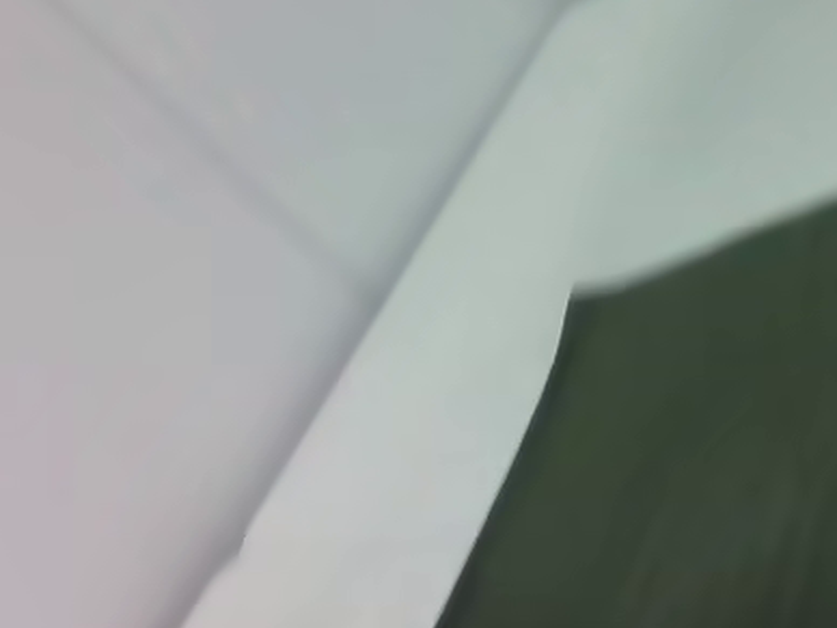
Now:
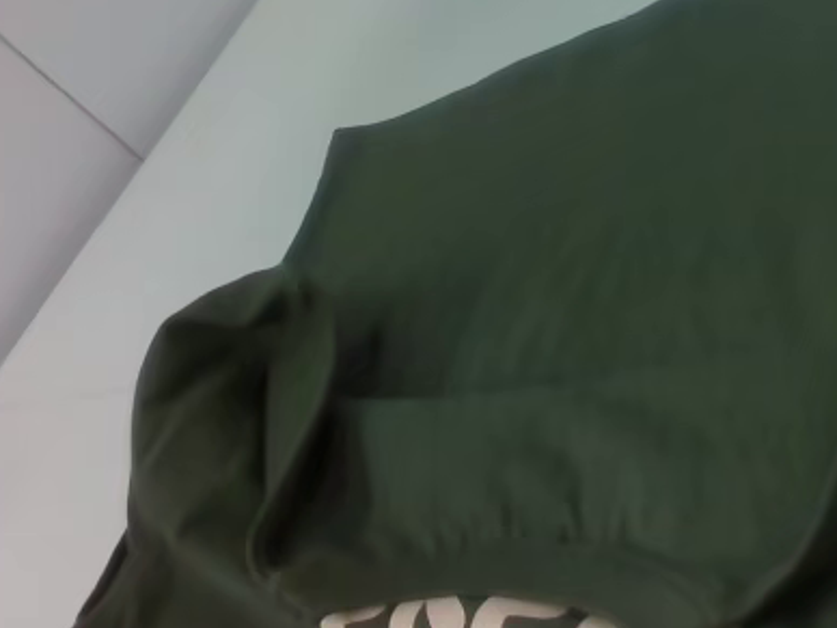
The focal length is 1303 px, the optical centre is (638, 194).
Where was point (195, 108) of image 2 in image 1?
[426, 250]
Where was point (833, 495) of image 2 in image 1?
out of view
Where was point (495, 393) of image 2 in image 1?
[755, 584]
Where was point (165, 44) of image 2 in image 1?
[397, 188]
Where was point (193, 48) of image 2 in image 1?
[422, 190]
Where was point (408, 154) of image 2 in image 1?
[643, 316]
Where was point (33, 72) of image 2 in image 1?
[284, 221]
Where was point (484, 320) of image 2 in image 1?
[737, 503]
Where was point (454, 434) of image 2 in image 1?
[717, 624]
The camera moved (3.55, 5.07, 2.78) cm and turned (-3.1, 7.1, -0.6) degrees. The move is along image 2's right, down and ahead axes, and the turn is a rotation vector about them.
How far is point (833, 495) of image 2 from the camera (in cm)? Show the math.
Same point in image 1: out of view, so can't triangulate
Estimated depth ≈ 34.2 cm
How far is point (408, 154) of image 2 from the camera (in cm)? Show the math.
Same point in image 1: (643, 316)
Lens distortion: small
Without the rotation = (643, 316) rotated by (3.1, -7.1, 0.6) degrees = (480, 245)
Shift in y = 245 − 154 = 91 px
Pixels from centre = 245 − 194 = 51 px
Depth = (focal length × move down − pixels from centre × move ahead) ÷ shift = (1303 × 5.07 − 51 × 2.78) ÷ 91 = (6606.21 − 141.78) ÷ 91 = 6464.43 ÷ 91 = 71.0 cm
